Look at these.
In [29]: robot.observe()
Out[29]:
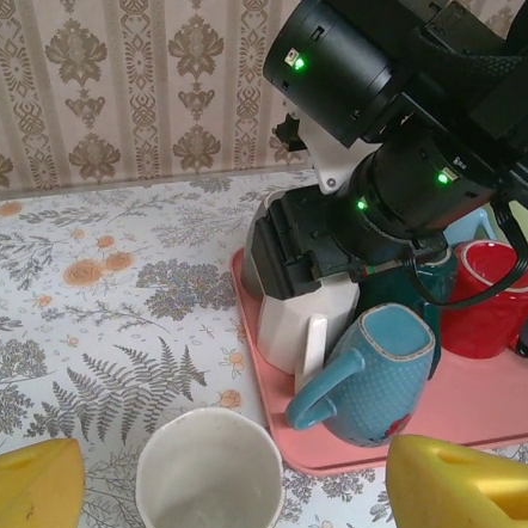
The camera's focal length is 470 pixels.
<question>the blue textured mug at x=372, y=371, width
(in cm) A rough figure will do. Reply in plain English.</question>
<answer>The real-world width of the blue textured mug at x=372, y=371 is close to 8 cm.</answer>
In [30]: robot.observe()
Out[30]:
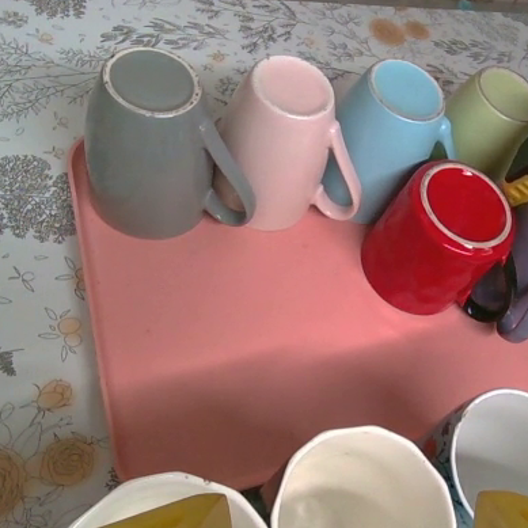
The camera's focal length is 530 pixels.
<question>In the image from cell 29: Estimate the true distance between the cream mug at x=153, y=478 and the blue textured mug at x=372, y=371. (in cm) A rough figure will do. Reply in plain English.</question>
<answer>The distance of the cream mug at x=153, y=478 from the blue textured mug at x=372, y=371 is about 17 cm.</answer>
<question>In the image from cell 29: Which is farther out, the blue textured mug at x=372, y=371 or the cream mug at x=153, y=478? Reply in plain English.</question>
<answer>Between the blue textured mug at x=372, y=371 and the cream mug at x=153, y=478, the object deeper in the scene is the blue textured mug.</answer>
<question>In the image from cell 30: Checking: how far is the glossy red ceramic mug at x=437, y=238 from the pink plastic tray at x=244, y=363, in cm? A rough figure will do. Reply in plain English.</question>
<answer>The distance of the glossy red ceramic mug at x=437, y=238 from the pink plastic tray at x=244, y=363 is about 15 cm.</answer>
